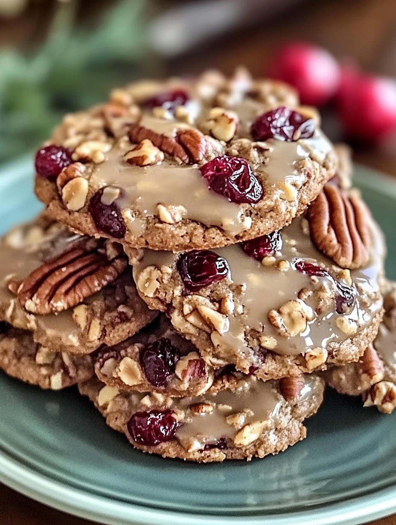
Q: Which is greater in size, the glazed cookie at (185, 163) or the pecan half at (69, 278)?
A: Probably the glazed cookie.
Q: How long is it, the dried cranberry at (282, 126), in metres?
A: Around 0.016 m long.
